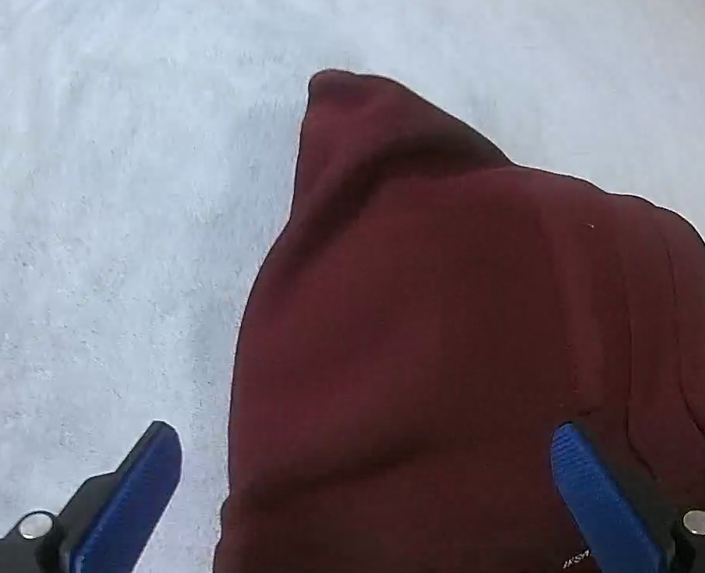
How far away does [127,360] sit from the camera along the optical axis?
0.19 metres

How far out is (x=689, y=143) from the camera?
0.44 m

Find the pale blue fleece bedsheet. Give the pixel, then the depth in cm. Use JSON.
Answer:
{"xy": [16, 132], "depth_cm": 19.5}

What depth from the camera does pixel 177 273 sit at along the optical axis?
20.7cm

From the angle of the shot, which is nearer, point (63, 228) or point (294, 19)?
point (63, 228)

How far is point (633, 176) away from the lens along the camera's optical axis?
0.36m

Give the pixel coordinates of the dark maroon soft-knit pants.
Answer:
(445, 351)

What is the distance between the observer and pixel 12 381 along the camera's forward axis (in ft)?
0.55

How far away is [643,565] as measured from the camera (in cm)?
6.0

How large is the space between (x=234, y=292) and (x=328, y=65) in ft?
0.52

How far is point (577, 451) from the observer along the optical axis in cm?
9.4

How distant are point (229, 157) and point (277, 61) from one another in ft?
0.26

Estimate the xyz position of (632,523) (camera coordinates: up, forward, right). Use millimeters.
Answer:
(-41, 67, 49)

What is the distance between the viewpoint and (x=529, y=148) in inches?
12.41

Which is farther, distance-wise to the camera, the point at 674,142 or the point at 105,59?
the point at 674,142

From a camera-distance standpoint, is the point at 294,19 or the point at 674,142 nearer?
the point at 294,19

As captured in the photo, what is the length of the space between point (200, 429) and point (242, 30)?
0.23 m

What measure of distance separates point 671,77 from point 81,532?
0.73 metres

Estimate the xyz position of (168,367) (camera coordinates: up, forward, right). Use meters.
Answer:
(-0.034, 0.193, -0.078)
